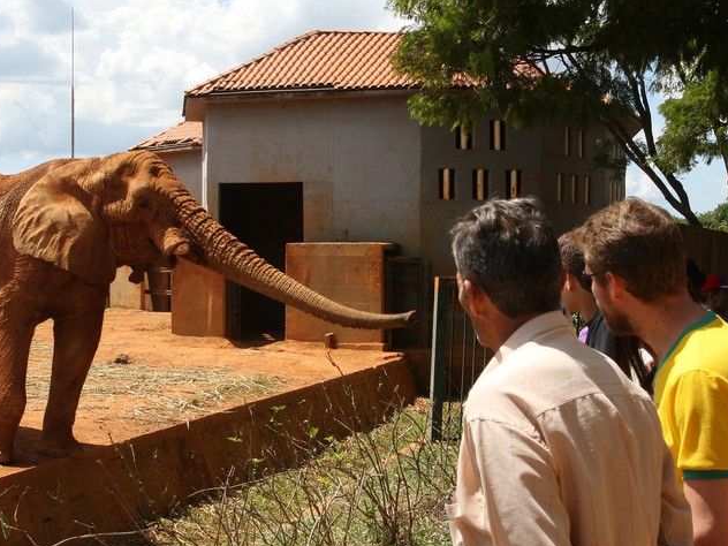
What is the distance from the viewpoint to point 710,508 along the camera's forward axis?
272 cm

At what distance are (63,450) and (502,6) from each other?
20.2 feet

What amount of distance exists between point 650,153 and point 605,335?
61.4 ft

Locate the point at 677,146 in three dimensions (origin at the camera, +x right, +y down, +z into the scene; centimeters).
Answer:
(598, -240, 1983)

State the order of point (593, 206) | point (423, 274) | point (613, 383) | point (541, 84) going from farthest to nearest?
point (593, 206)
point (423, 274)
point (541, 84)
point (613, 383)

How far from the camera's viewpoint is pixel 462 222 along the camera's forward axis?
2450 mm

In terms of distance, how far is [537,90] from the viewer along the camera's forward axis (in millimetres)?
11495

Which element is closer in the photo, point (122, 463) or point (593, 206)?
point (122, 463)

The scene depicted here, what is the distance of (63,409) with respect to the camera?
27.7 feet

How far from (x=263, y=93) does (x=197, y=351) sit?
516 cm

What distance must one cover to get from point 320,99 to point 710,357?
1762 cm

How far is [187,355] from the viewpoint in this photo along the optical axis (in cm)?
1797

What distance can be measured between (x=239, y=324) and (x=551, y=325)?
1843 centimetres

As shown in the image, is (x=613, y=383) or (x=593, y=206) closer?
(x=613, y=383)

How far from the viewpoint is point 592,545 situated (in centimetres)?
221

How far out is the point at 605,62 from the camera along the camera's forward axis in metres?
11.4

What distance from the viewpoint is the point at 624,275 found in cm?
292

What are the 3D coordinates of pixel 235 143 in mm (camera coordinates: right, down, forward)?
(-2527, -2549, 20498)

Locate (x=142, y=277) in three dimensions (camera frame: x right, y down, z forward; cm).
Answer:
(-191, 4, 899)

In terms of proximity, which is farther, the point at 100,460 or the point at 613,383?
the point at 100,460

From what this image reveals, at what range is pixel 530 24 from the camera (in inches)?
424

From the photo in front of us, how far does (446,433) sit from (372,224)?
11.6 m

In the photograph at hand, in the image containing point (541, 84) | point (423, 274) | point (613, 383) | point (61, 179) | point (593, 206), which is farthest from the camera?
point (593, 206)
